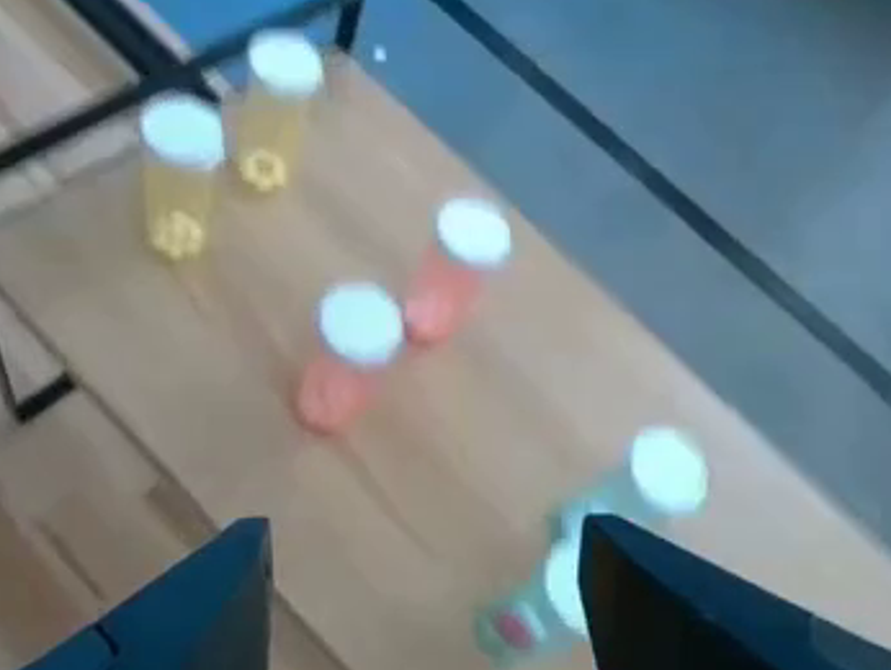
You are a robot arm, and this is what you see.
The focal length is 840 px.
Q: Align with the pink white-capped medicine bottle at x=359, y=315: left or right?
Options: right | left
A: left
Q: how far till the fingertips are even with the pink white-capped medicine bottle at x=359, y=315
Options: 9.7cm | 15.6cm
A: 15.6cm
